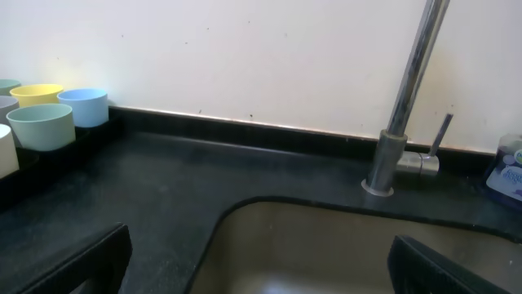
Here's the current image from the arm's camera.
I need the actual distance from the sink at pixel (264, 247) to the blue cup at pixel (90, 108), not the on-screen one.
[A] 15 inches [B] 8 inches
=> A
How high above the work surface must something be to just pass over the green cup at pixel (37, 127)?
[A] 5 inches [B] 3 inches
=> B
